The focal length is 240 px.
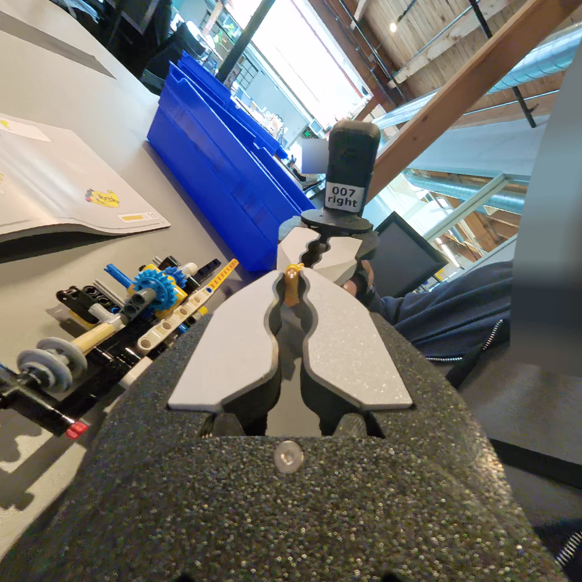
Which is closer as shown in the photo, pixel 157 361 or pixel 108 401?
pixel 157 361

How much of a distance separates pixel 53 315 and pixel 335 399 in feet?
0.504

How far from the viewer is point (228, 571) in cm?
3.7

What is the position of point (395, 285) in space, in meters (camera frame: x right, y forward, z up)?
(0.367, 0.857, 0.020)

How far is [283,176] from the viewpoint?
0.492 metres

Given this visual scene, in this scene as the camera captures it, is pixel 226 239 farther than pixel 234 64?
No

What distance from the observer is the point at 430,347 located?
0.321 meters

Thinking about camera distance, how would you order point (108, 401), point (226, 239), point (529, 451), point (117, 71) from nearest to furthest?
point (108, 401), point (529, 451), point (226, 239), point (117, 71)

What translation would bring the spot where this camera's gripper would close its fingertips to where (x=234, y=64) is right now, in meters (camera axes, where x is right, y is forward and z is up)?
(-0.282, 1.075, 1.120)

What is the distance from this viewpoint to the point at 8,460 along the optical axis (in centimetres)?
9.0

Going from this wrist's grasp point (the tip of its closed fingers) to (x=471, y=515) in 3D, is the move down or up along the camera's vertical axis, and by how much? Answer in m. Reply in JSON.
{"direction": "down", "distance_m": 0.048}

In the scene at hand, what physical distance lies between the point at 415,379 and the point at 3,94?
37.1 centimetres

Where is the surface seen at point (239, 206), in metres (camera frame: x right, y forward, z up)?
(-0.066, 0.315, 0.109)

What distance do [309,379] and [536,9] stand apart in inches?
89.84

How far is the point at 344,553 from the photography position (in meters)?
0.038

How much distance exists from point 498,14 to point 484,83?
2226 mm

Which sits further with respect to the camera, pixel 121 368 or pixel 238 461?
pixel 121 368

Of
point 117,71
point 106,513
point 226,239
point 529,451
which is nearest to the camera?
point 106,513

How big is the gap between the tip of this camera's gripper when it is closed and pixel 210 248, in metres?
0.185

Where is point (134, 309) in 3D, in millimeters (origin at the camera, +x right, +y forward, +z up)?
(-75, 117, -9)

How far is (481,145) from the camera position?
3134mm

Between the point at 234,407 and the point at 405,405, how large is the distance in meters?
0.045

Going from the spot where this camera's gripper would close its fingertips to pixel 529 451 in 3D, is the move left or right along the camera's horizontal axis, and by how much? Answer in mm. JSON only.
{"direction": "right", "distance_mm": 188}

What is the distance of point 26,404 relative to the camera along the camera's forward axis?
75 millimetres

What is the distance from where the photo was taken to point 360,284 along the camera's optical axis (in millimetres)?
246

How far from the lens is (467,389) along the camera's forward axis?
257 mm

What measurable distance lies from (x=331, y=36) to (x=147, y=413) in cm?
684.8
